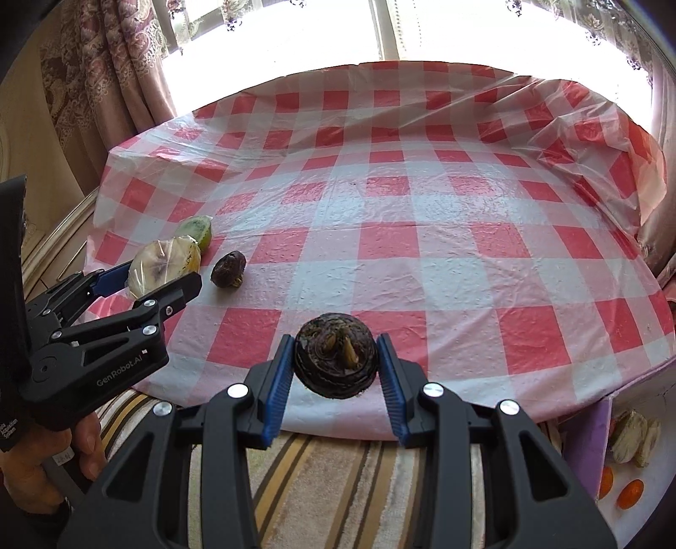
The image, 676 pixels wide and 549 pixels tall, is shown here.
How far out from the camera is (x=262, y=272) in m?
0.246

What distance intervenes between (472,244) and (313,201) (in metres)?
0.198

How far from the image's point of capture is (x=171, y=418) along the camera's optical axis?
0.193 ft

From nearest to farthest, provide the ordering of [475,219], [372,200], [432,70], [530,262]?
1. [530,262]
2. [475,219]
3. [372,200]
4. [432,70]

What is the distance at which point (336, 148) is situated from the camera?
1.491ft

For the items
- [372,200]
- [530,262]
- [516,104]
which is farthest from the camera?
[516,104]

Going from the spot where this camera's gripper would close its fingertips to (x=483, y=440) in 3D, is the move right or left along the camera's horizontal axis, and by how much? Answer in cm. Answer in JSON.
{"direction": "right", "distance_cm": 4.5}

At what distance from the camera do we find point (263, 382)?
8.4 cm

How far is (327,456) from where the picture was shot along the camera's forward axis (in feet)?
0.410

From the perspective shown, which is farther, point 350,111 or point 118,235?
point 350,111

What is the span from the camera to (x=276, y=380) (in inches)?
3.37

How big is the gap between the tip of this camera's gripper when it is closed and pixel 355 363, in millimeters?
29

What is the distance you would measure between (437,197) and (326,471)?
0.289 metres

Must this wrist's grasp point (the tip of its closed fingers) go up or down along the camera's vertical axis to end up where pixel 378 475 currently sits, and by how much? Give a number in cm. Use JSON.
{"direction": "down", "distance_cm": 7.0}

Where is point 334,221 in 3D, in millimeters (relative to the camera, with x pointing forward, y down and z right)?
(280, -62, -3)

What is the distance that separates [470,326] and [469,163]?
11.59 inches

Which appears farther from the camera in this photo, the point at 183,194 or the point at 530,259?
the point at 183,194

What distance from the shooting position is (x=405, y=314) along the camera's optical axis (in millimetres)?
185

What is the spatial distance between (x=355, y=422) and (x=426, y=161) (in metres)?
0.370

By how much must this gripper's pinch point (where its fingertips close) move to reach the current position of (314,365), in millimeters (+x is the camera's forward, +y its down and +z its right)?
(-28, -1, -10)

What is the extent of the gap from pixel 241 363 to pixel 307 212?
0.194 metres

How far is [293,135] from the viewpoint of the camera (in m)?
0.485

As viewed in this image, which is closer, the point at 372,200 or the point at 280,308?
the point at 280,308

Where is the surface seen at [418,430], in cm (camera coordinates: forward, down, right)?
(6.3, 4.4, 2.3)

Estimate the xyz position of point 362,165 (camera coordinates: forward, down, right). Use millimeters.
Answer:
(374, -173, 39)

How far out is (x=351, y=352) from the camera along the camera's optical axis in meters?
0.102

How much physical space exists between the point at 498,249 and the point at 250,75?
715 millimetres
